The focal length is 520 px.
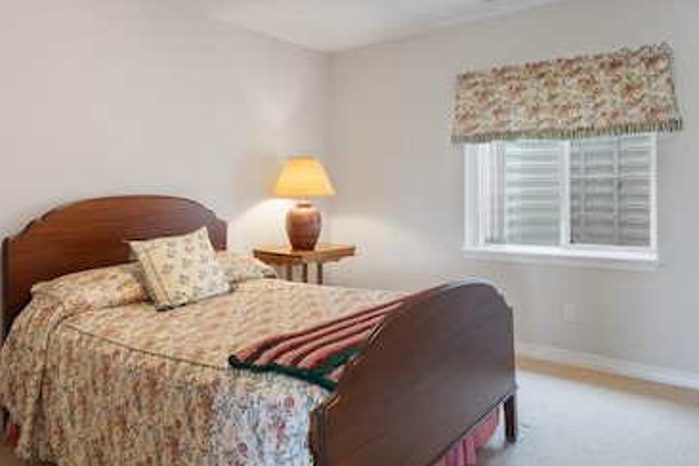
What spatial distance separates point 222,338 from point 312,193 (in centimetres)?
196

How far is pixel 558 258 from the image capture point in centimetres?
345

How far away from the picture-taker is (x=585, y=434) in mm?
2573

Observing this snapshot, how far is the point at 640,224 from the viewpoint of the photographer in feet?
10.7

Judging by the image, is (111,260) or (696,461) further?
(111,260)

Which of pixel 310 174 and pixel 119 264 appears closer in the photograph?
pixel 119 264

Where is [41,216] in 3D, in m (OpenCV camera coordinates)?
(-1.61, -0.09, 2.69)

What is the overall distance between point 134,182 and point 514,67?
256cm

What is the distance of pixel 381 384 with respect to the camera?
5.21 feet

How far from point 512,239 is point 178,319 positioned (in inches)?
98.9

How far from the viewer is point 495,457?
94.3 inches

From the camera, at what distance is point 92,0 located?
2809mm

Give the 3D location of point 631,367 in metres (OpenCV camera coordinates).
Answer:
(1.70, 0.80, 3.26)

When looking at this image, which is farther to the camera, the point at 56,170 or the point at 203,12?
the point at 203,12

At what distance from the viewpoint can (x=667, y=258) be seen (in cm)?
309

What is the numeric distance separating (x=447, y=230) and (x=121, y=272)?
7.48 feet

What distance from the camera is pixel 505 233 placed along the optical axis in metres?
3.85

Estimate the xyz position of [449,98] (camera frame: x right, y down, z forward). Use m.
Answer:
(0.73, -1.00, 3.78)

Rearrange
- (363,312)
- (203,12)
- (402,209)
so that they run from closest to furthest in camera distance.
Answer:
(363,312) → (203,12) → (402,209)

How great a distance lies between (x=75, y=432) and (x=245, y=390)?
943 millimetres

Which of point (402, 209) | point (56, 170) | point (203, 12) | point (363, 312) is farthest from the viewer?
point (402, 209)

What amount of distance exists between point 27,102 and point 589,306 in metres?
3.45

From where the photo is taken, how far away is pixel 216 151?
3.57 meters
